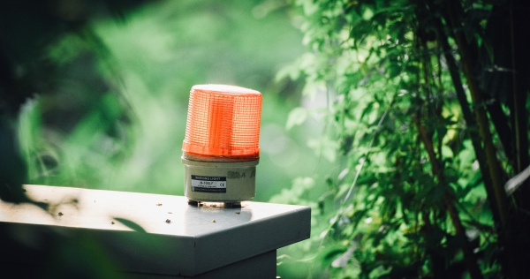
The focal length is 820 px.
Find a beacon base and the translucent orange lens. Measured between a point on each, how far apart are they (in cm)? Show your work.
Beacon base: at (219, 181), depth ≈ 109.0 cm
Translucent orange lens: at (223, 122), depth ≈ 110.4 cm
Gap across the image ≈ 7.9 cm
Depth gap = 110.4 − 109.0 = 1.4 cm
Total distance = √(gap across the image² + depth gap²) = √(7.9² + 1.4²) = 8.0 cm
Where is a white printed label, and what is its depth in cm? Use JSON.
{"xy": [208, 184], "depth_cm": 108.9}
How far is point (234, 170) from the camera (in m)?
1.098
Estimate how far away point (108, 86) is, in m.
0.643
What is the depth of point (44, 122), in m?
0.666
